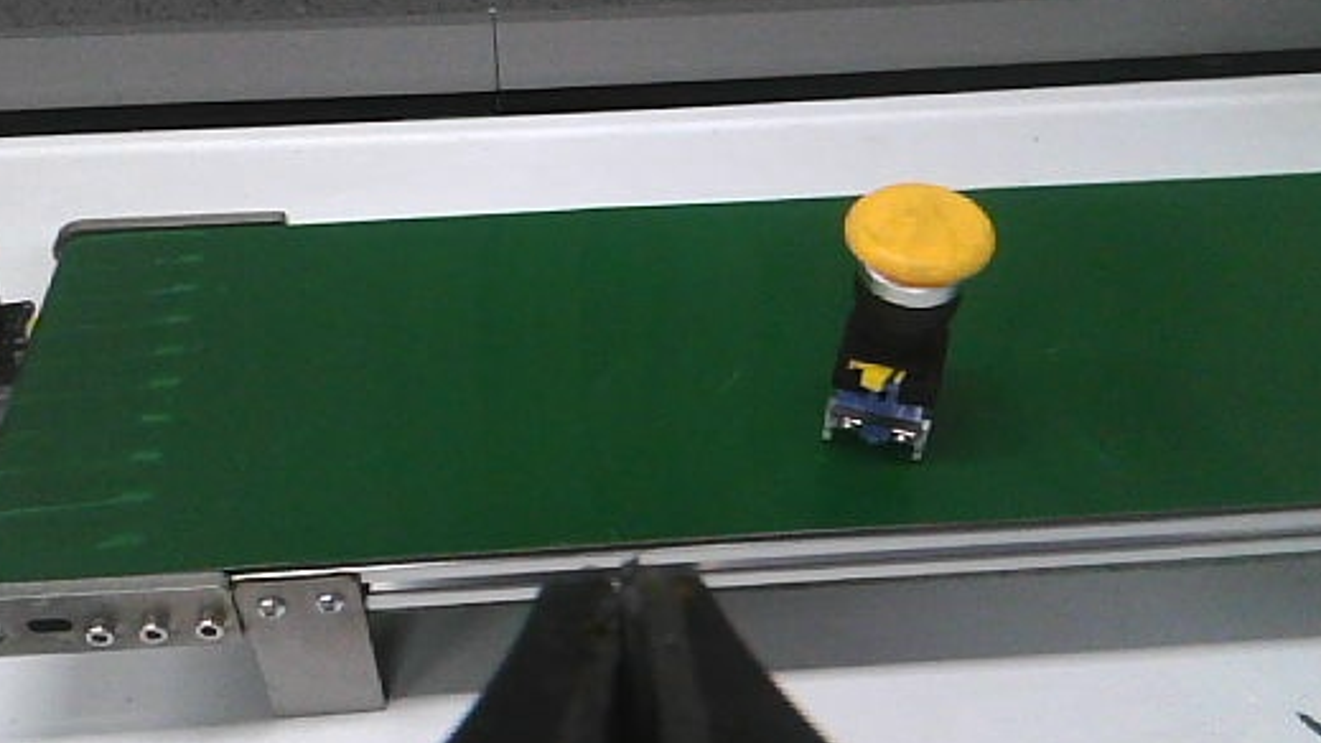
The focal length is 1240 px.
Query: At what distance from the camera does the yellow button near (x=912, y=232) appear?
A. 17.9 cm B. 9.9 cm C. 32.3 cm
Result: C
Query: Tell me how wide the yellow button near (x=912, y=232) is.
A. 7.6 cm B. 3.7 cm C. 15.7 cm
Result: B
